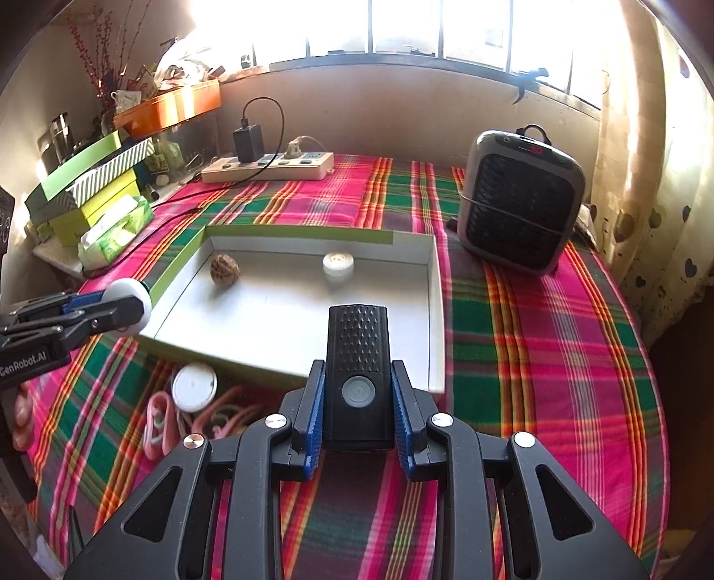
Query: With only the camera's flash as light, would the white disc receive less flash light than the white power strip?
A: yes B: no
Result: B
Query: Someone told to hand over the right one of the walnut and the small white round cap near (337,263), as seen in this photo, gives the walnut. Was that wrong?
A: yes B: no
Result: A
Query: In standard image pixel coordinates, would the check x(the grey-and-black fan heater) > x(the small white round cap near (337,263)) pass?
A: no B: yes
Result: B
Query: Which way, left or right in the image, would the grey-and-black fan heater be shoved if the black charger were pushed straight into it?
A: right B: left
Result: A
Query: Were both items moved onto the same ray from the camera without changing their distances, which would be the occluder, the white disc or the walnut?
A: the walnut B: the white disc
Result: B
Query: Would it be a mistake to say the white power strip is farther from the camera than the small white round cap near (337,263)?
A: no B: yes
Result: A
